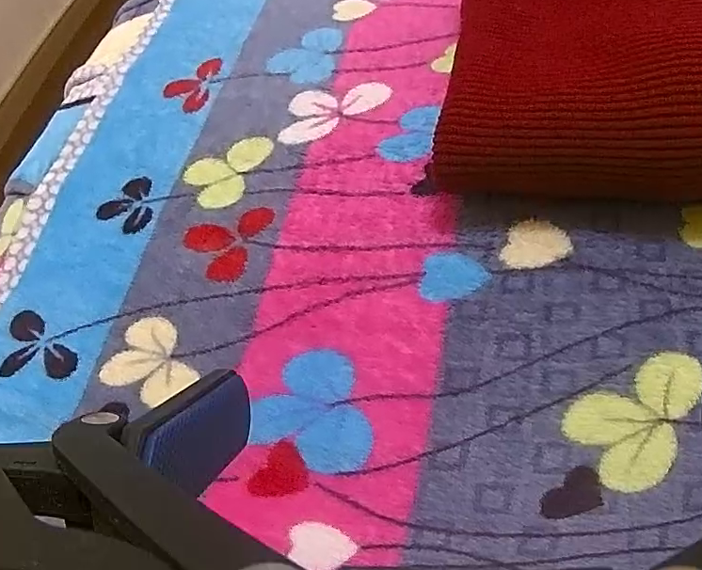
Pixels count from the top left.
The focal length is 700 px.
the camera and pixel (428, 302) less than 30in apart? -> Yes
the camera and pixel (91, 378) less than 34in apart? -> Yes
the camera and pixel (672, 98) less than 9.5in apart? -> No
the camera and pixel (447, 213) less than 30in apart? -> Yes
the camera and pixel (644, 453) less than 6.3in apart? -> No
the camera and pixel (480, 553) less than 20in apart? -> Yes
